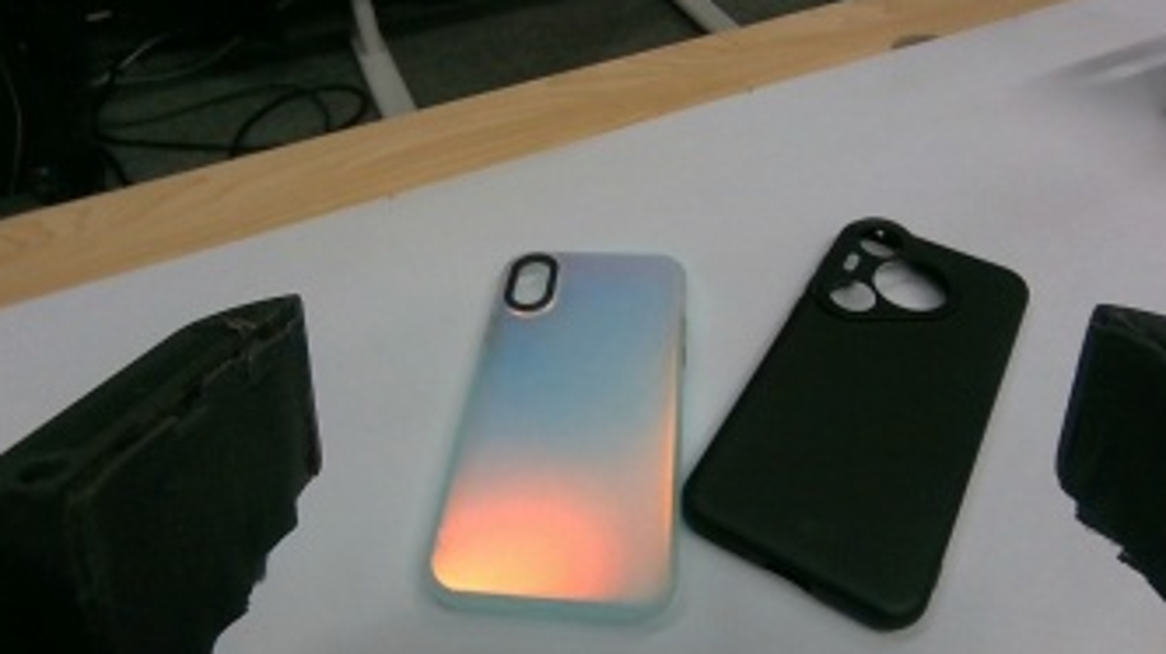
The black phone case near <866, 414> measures 74 millimeters across.
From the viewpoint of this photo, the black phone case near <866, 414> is 256 millimeters away.
